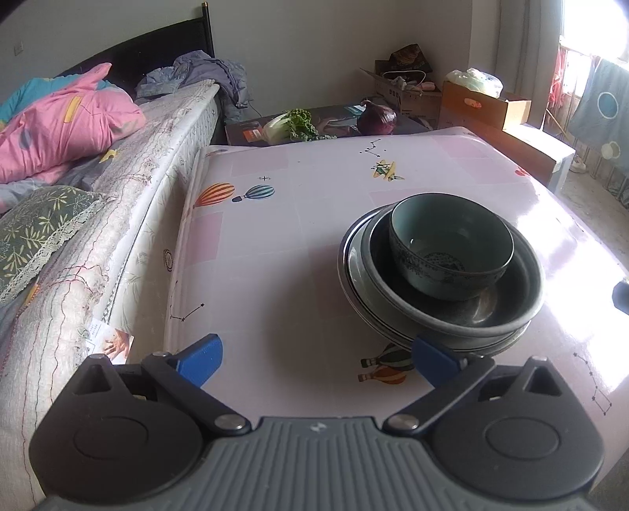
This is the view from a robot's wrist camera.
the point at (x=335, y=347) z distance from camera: 0.25 meters
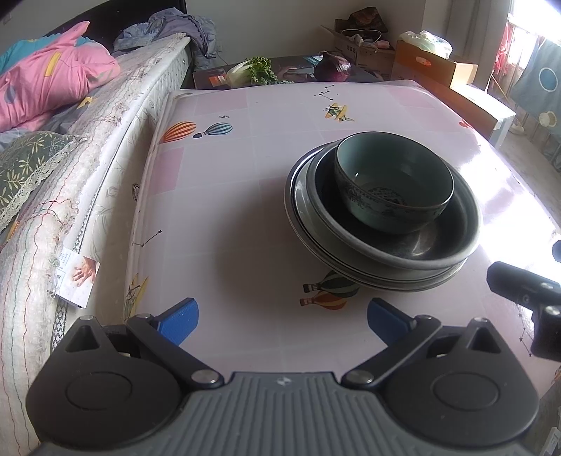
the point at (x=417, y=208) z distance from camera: 0.18 meters
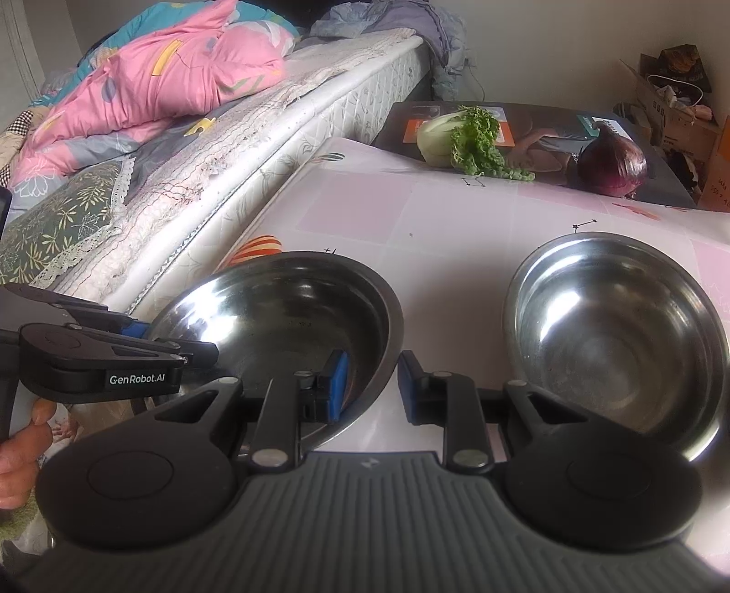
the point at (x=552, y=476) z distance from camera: 0.05 meters
